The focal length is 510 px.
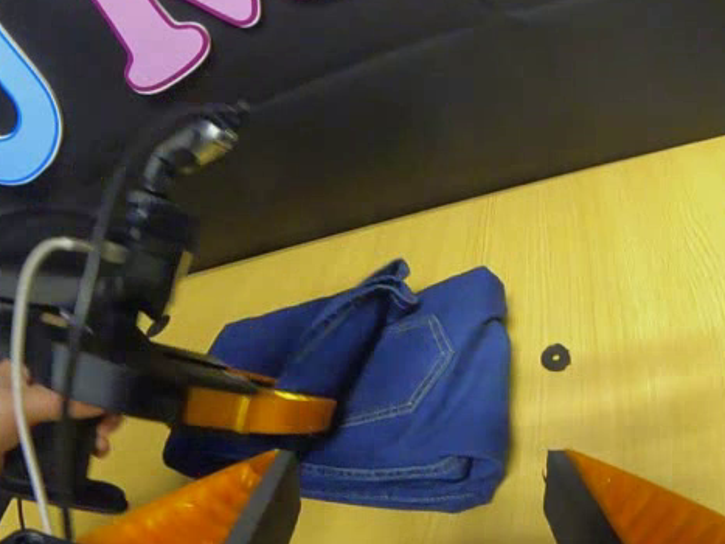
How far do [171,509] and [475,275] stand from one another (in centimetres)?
37.4

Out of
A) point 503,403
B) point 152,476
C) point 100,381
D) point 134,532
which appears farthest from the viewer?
point 152,476

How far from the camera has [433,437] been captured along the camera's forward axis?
1.118ft

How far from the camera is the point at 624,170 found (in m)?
0.471

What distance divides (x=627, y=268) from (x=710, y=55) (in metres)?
0.261

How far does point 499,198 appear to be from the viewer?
54.8cm

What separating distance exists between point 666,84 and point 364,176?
35.3 centimetres

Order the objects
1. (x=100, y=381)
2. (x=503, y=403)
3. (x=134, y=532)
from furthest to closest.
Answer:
(x=503, y=403) → (x=100, y=381) → (x=134, y=532)

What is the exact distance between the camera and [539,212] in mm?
497

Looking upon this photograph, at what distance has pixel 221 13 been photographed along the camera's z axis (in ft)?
1.342

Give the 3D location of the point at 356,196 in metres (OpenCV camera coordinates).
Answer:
(-0.008, -0.102, 0.588)

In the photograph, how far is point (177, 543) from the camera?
0.092 meters

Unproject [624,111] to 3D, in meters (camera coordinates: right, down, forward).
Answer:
(0.265, -0.185, 0.430)

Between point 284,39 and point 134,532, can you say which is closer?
point 134,532

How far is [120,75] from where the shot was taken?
47.7cm

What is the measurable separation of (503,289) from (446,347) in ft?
0.306

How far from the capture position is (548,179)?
521 mm

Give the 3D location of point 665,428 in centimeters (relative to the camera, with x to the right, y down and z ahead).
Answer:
(20.3, 12.4, 27.7)

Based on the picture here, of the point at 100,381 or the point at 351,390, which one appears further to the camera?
the point at 351,390

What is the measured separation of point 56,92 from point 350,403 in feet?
1.769

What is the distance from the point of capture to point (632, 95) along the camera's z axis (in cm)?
41.2

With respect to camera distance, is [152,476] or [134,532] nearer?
[134,532]

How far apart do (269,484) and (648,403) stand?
28.8 centimetres
